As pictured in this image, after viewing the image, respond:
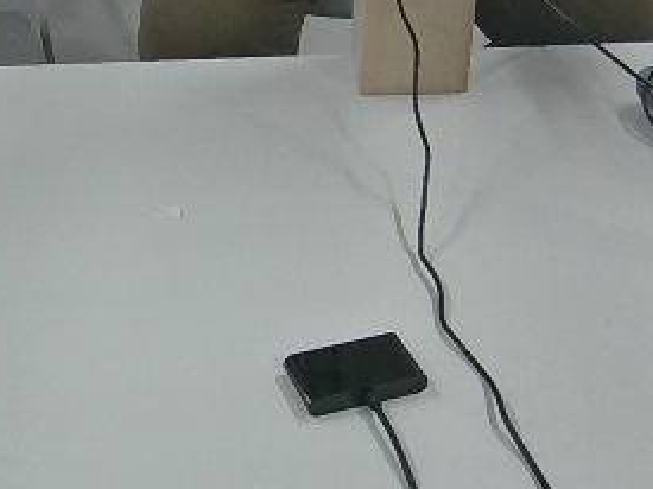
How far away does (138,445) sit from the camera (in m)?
0.617

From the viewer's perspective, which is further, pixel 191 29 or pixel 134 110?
pixel 191 29

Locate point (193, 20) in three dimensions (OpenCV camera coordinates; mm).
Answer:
(-135, -229, 1117)

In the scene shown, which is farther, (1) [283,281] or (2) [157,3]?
(2) [157,3]

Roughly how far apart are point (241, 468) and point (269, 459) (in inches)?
0.67

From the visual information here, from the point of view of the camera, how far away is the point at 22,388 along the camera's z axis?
0.654 metres

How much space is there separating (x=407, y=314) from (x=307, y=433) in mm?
131

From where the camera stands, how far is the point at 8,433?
622mm

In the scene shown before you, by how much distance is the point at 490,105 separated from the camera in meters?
0.972

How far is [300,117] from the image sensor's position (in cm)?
95.6

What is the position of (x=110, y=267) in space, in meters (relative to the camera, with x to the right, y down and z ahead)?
(-0.151, 0.016, 0.765)

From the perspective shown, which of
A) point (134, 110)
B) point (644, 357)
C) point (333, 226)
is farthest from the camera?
point (134, 110)

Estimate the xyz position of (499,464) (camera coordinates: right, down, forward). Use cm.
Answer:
(9.3, 11.9, 62.0)

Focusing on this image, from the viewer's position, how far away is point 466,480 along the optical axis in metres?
0.607

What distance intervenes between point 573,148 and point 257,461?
429mm

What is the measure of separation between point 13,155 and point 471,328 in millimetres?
414

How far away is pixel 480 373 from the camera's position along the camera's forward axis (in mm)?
682

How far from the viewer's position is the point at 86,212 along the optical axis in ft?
2.703

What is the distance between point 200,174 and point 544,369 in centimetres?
32.3

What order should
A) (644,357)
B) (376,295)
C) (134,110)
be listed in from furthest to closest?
1. (134,110)
2. (376,295)
3. (644,357)

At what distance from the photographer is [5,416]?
63.3 centimetres

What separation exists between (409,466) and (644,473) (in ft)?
0.403

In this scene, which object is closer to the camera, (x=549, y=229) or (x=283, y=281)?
(x=283, y=281)
